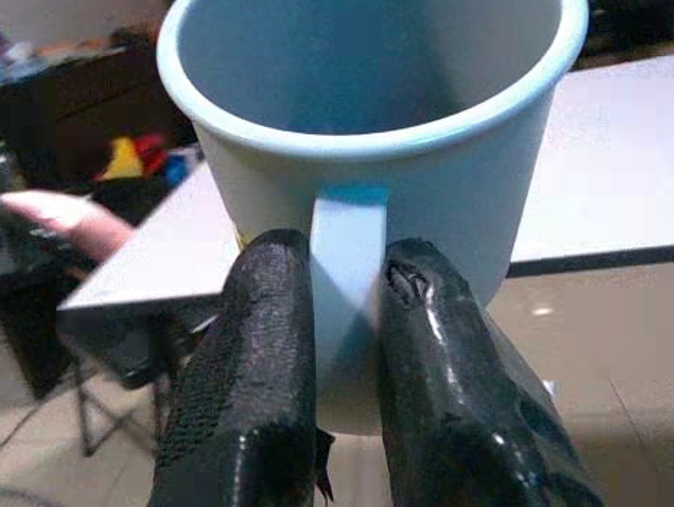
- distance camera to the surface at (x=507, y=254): 0.133 meters
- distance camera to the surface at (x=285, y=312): 0.070 meters
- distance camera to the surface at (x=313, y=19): 0.138 meters
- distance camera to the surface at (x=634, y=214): 0.545 meters
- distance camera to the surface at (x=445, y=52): 0.140 meters
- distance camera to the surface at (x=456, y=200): 0.098 meters
